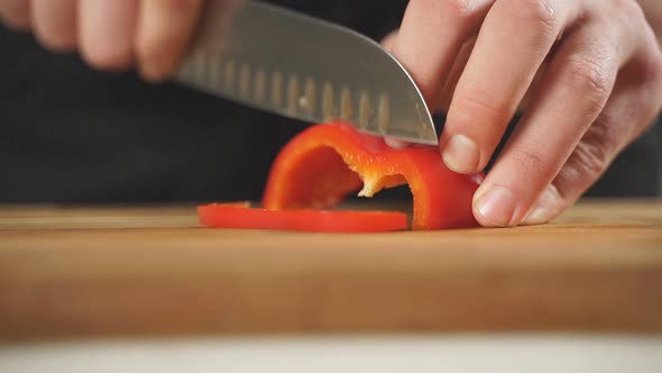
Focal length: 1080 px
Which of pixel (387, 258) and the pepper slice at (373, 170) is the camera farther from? It's the pepper slice at (373, 170).
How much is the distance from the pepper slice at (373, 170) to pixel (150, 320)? About 10.0 cm apart.
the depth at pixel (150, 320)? Somewhere near 26.5 cm.
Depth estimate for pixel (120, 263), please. Looks like 26.7 cm.
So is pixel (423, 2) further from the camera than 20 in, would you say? no
